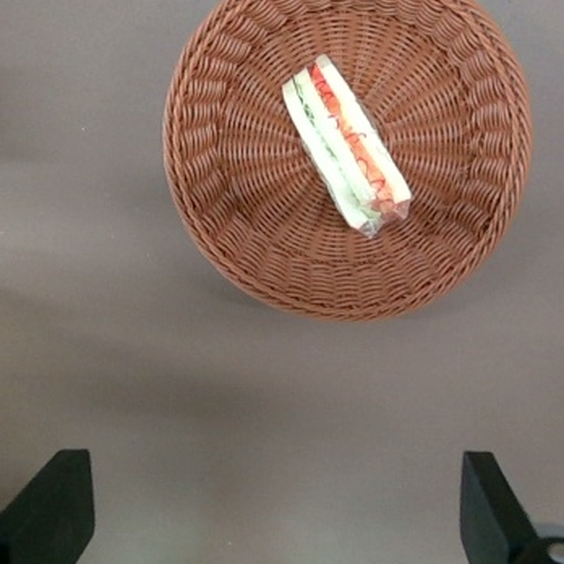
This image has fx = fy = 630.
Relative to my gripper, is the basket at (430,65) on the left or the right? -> Right, no doubt.
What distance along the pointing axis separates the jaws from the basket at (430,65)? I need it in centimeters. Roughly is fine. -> Looks like 39 cm.
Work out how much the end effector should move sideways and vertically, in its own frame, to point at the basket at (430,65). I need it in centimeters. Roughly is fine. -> You'd move 10 cm right and 15 cm up.
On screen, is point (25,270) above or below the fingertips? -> Point (25,270) appears above the fingertips in the shot.
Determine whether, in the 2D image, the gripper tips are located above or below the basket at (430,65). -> The gripper tips appear below the basket at (430,65) in the 2D image.
